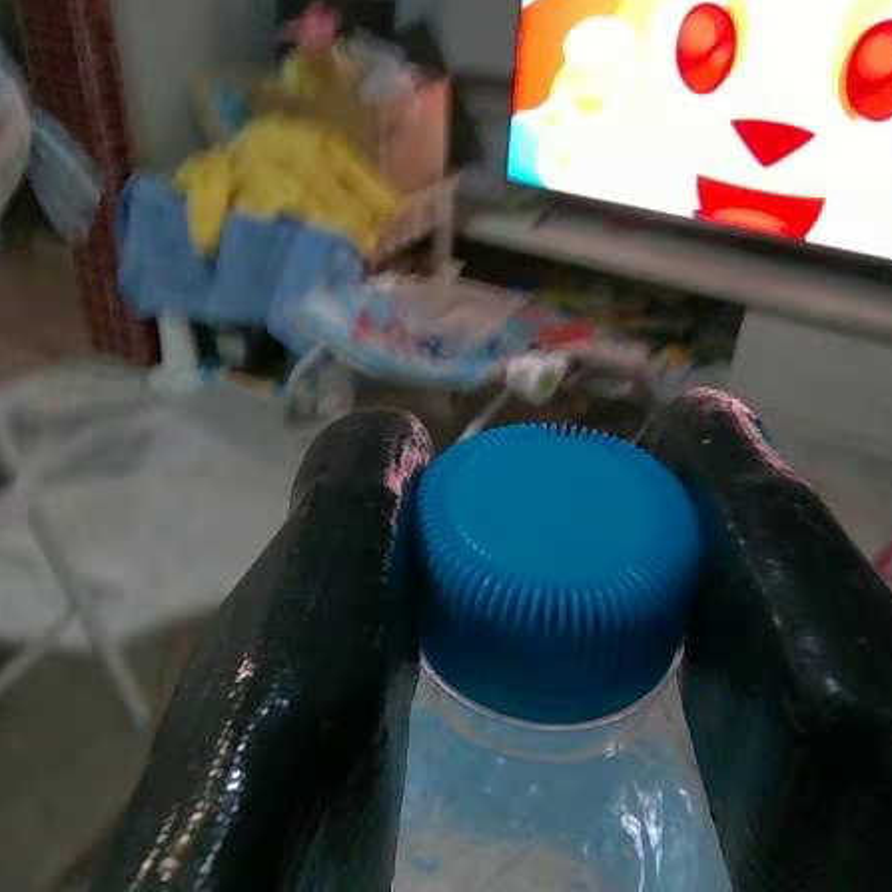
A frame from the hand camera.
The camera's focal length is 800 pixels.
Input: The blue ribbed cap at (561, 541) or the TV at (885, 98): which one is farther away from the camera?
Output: the TV
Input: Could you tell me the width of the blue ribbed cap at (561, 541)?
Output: Somewhere near 2.5cm.
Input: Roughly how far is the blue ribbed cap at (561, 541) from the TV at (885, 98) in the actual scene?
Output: I'd say 161.0cm.
